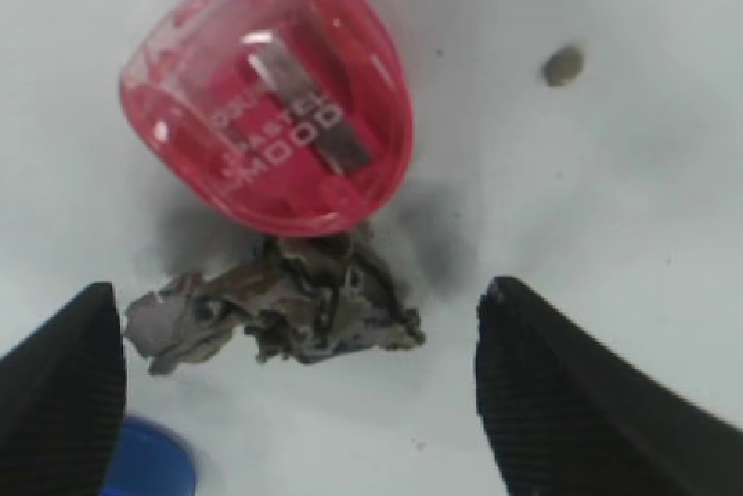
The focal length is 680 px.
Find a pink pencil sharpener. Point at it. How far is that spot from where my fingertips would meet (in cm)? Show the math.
Where the fingertips would meet: at (296, 298), depth ≈ 12.1 cm
Pink pencil sharpener: at (264, 89), depth ≈ 9.4 cm
Forward = object depth - fingertip depth = 9.4 - 12.1 = -2.7 cm
Right of the fingertips ≈ -0.4 cm
Down from the fingertips ≈ -3.5 cm
Straight-line distance = sqrt(forward^2 + right^2 + down^2) = sqrt((-2.7)^2 + (-0.4)^2 + (-3.5)^2) = 4.4 cm
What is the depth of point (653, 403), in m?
0.079
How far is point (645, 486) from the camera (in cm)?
6.6
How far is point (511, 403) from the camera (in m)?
0.103
